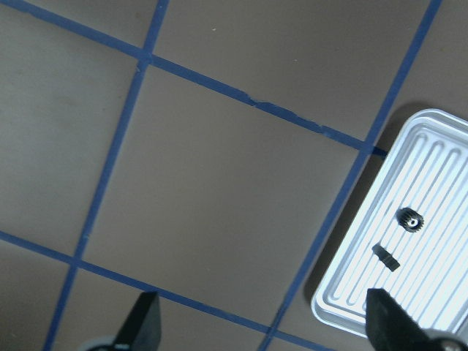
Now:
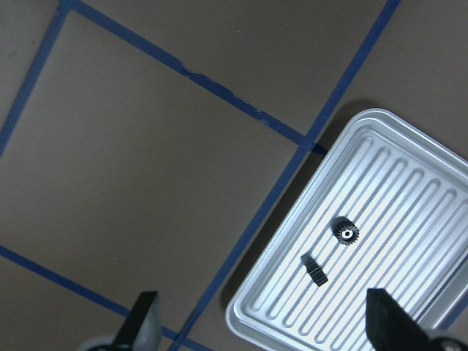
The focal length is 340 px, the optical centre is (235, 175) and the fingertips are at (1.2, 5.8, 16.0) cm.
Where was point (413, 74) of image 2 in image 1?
[457, 73]
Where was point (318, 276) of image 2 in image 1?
[391, 263]
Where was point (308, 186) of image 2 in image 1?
[373, 184]
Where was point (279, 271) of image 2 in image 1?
[354, 262]
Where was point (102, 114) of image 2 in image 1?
[183, 147]
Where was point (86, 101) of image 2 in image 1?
[168, 138]
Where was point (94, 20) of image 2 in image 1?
[169, 70]
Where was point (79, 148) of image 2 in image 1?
[166, 178]
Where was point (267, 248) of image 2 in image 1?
[341, 243]
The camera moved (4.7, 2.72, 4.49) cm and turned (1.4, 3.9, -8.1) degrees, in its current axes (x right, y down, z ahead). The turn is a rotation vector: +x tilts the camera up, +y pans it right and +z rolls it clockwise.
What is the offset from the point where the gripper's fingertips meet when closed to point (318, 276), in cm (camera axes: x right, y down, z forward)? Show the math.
In image 1: (391, 263)
Lens distortion: small
With the camera's turn undone = (391, 263) rotated by (-1.4, -3.9, 8.1) degrees = (351, 289)
Disparity in x = 351 - 318 = 33 px
Pixels from centre = 351 - 235 = 116 px
Depth = (focal length · move right - pixels from centre · move ahead) / disparity = (340 · 4.7 - 116 · 4.49) / 33 = (1598 - 520.84) / 33 = 1077.16 / 33 = 32.6 cm
Right of the camera = (x - centre x) · depth / focal length = (318 - 235) · 32.6 / 340 = 8.0 cm
Down from the camera = (y - centre y) · depth / focal length = (276 - 175) · 32.6 / 340 = 9.7 cm
Offset = (right, down, depth) - fingertips = (8.0, 9.7, 32.6) - (1.2, 5.8, 16.0) = (6.8, 3.9, 16.6) cm
Is that point where the fingertips would close? no
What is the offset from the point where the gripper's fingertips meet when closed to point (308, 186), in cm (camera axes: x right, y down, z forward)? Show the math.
In image 1: (373, 184)
Lens distortion: small
With the camera's turn undone = (373, 184) rotated by (-1.4, -3.9, 8.1) degrees = (344, 209)
Disparity in x = 344 - 308 = 36 px
Pixels from centre = 344 - 235 = 109 px
Depth = (focal length · move right - pixels from centre · move ahead) / disparity = (340 · 4.7 - 109 · 4.49) / 36 = (1598 - 489.41) / 36 = 1108.59 / 36 = 30.8 cm
Right of the camera = (x - centre x) · depth / focal length = (308 - 235) · 30.8 / 340 = 6.6 cm
Down from the camera = (y - centre y) · depth / focal length = (186 - 175) · 30.8 / 340 = 1.0 cm
Offset = (right, down, depth) - fingertips = (6.6, 1.0, 30.8) - (1.2, 5.8, 16.0) = (5.4, -4.8, 14.8) cm
Is that point where the fingertips would close? no
